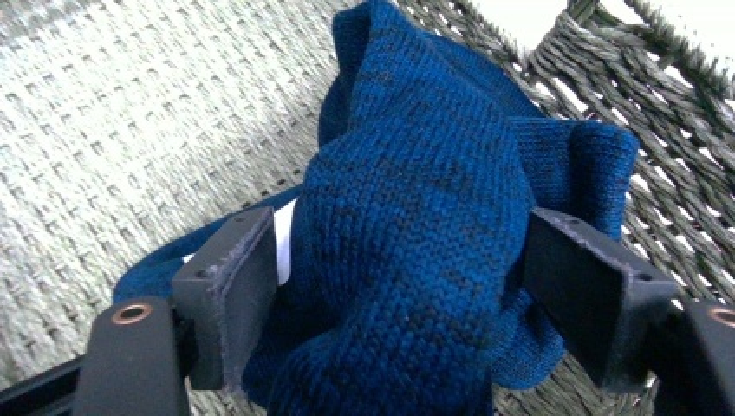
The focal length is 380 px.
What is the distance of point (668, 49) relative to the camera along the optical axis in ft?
0.35

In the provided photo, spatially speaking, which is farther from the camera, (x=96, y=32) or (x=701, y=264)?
(x=96, y=32)

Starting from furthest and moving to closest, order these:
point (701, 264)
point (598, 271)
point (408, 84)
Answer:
point (701, 264)
point (408, 84)
point (598, 271)

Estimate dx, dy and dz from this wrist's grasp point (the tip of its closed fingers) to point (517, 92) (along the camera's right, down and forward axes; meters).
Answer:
(0.053, -0.055, 0.042)

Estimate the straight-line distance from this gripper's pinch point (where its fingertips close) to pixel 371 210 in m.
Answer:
0.04

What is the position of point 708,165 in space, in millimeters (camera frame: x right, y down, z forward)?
(108, -14, 118)

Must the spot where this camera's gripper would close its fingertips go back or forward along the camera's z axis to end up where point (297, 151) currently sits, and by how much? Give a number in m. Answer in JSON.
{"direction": "forward", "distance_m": 0.092}

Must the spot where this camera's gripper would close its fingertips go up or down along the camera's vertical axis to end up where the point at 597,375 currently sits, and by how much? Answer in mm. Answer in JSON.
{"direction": "down", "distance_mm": 25}

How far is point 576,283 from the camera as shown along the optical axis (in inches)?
3.07

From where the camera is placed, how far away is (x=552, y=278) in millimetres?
86

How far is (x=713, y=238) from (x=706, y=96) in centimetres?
5.7

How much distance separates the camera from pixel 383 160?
0.09m

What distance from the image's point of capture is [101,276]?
181 millimetres

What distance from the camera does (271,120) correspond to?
209 mm

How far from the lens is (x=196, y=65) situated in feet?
0.71

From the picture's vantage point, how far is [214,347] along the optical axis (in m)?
0.07

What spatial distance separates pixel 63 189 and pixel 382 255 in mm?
198

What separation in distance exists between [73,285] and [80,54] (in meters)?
0.13

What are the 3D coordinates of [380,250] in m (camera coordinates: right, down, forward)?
(0.003, 0.009, 0.077)

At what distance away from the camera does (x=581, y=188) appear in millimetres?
98

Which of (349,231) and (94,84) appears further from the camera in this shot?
(94,84)

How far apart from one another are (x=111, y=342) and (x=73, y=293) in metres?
0.16

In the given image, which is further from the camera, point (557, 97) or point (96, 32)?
point (96, 32)

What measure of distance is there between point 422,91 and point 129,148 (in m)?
0.17

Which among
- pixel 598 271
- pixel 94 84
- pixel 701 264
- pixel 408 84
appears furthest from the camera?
pixel 94 84

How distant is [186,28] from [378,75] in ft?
0.59

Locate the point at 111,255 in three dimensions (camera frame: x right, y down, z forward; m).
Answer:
(-0.126, 0.023, 0.184)
